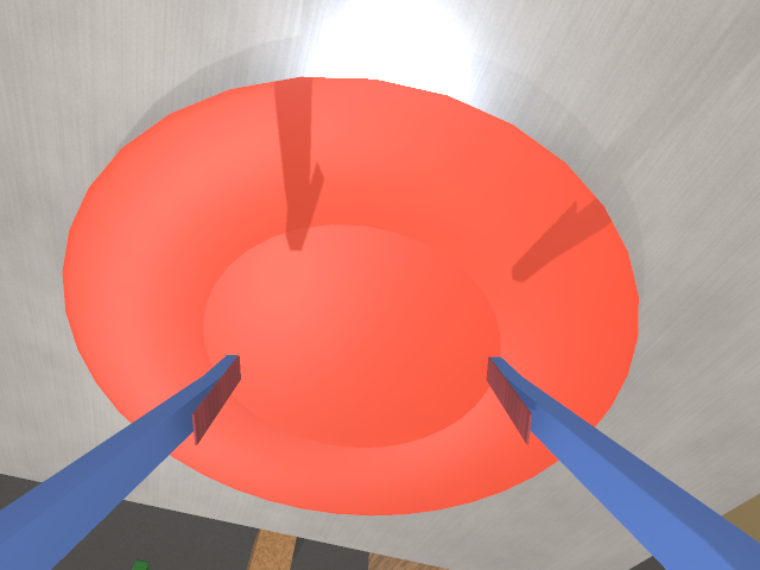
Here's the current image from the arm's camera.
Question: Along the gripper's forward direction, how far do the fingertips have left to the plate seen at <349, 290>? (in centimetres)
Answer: 3.9 cm.

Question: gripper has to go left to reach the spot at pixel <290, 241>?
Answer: Yes.

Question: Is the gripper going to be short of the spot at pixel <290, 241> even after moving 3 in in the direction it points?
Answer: No.

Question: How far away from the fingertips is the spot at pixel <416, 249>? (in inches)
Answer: 2.2 in.

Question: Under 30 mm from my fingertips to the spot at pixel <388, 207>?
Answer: No.

